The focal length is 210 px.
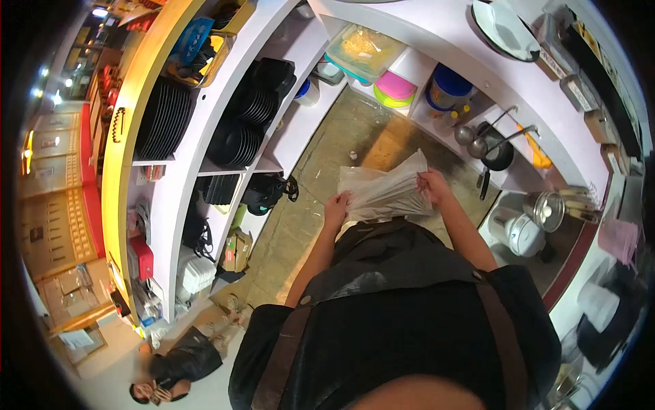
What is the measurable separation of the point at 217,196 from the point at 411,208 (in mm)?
822

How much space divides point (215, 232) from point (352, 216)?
0.866 metres

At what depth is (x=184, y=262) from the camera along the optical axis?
927mm

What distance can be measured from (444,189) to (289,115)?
3.444 ft

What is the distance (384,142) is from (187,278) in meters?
1.414

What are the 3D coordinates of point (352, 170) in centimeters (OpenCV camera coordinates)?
(4.5, -8.8, 60.4)

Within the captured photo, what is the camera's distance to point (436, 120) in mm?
1019

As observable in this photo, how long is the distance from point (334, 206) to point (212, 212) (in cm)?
79.1

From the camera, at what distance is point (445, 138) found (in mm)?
1047

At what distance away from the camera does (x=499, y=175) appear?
3.222ft

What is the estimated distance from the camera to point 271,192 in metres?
1.174

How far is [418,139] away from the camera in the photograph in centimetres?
117.7

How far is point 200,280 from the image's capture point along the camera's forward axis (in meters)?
0.945

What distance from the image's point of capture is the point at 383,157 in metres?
1.248

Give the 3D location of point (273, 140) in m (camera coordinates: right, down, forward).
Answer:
(-0.383, -0.368, 1.208)

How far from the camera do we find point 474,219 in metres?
1.166

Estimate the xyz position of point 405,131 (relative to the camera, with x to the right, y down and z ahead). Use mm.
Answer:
(425, -429, 1198)

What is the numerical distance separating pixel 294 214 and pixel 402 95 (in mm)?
1014
